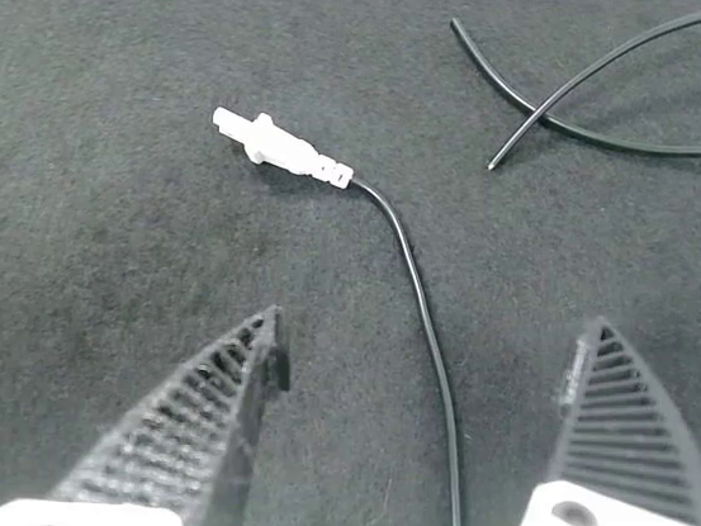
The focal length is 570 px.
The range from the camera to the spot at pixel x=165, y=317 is 19.8 cm.
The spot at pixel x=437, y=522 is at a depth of 17.3 cm.
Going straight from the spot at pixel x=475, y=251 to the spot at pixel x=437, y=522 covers 8.9 cm.
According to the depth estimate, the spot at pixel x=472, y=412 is 18.4 cm from the camera.
